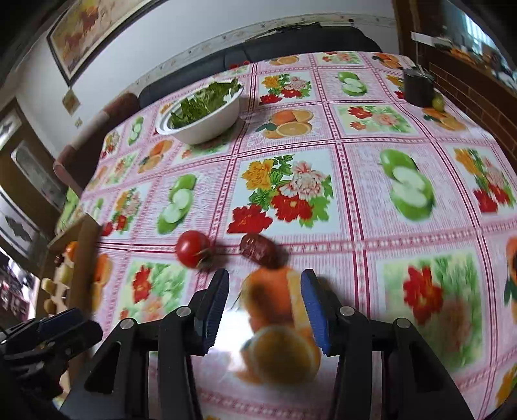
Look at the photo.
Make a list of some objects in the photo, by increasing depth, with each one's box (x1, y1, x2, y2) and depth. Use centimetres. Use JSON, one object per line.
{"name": "green fruit", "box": [390, 182, 433, 221], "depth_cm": 13.5}
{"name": "dried red date", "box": [239, 234, 280, 269], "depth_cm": 13.9}
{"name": "red tomato", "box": [176, 230, 212, 269], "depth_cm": 14.5}
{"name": "green fruit", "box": [392, 166, 434, 201], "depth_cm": 14.7}
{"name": "green fruit", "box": [380, 149, 417, 179], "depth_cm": 16.5}
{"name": "green fruit", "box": [157, 214, 178, 235], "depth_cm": 20.4}
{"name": "green fruit", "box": [169, 174, 197, 203], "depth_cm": 23.5}
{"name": "green leafy vegetable", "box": [168, 79, 242, 129], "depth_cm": 23.7}
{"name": "white bowl", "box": [156, 85, 244, 145], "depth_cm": 23.9}
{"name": "green fruit", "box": [342, 84, 366, 96], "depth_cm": 26.1}
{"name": "green fruit", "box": [337, 71, 359, 83], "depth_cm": 27.7}

